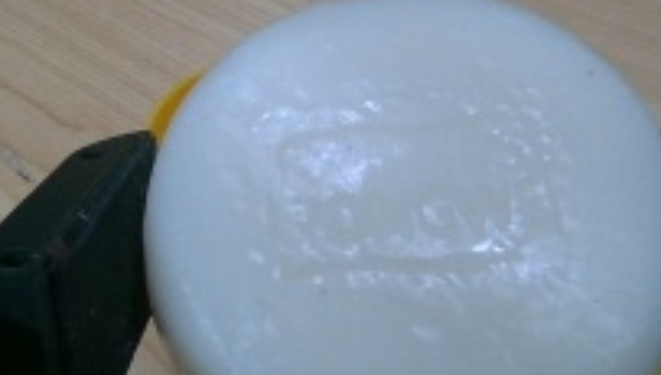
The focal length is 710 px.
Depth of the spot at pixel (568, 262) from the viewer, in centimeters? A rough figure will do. 7
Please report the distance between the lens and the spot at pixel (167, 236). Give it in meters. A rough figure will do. 0.08
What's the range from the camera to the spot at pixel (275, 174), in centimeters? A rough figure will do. 8
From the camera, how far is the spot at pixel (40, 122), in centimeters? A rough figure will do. 22
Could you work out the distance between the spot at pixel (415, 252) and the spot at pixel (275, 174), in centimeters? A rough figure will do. 2
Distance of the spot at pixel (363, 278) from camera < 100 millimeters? yep
